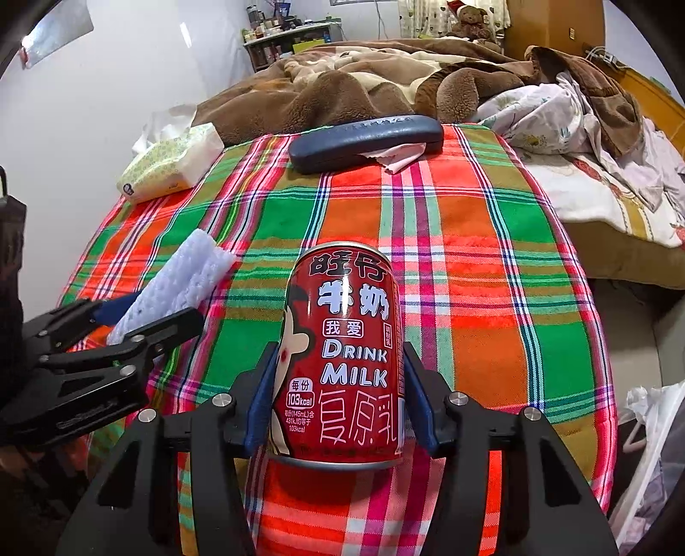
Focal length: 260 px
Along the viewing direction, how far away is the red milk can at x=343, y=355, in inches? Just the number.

3.2

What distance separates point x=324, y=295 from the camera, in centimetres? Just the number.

9.3

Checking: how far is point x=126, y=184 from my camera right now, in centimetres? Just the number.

24.7

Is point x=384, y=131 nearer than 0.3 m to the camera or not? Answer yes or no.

Yes.

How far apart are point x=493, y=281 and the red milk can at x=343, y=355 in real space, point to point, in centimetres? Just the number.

11.1

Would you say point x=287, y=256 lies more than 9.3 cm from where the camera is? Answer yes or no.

Yes.

